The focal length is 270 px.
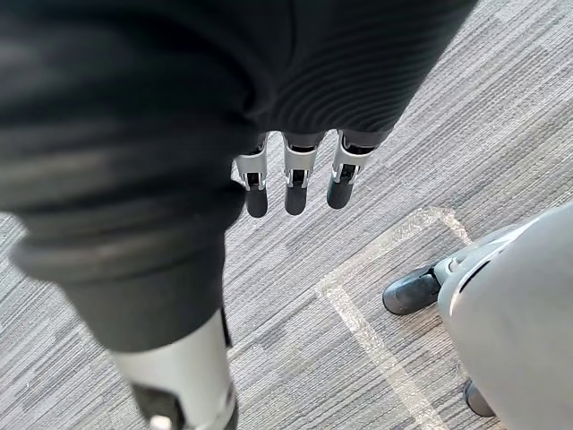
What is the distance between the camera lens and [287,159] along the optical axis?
5.33 inches

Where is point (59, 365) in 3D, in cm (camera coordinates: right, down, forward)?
(-65.6, 41.6, 79.5)

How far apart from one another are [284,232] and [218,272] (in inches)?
21.81

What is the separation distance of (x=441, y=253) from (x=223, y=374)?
1.790 ft

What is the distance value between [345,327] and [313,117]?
0.545 metres

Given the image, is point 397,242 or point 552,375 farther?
point 397,242

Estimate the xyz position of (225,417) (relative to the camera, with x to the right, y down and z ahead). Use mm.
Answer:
(-15, 54, 76)

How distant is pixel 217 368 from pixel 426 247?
54.2 centimetres

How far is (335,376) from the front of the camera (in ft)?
1.775

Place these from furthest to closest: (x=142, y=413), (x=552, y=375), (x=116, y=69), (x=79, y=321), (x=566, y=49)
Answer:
(x=79, y=321) → (x=566, y=49) → (x=552, y=375) → (x=142, y=413) → (x=116, y=69)

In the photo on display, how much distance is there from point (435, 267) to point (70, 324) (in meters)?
0.986

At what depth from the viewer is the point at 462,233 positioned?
0.509 m

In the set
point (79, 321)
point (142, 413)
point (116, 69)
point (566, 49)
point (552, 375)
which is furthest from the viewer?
point (79, 321)

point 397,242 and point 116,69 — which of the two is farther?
point 397,242

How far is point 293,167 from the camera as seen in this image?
0.140 m

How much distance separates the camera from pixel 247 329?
61.2cm

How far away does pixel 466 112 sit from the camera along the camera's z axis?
1.755 ft

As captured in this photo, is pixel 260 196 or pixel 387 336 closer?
pixel 260 196

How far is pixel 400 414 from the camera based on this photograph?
1.631ft

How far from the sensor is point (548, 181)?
478mm

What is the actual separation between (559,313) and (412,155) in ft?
1.618

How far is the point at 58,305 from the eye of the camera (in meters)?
0.834

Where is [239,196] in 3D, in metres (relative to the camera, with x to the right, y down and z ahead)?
(-0.009, -0.006, 0.059)
